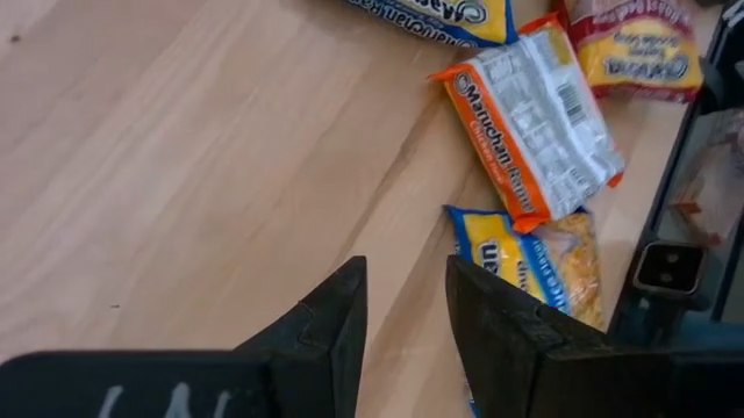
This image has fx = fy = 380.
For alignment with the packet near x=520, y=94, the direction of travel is right.
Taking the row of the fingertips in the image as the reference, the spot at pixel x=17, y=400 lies below it.
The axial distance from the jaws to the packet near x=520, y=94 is 15.9 centimetres.
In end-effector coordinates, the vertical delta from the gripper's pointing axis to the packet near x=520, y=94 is 4.4 centimetres up.
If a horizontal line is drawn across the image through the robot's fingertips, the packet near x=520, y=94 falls above it.
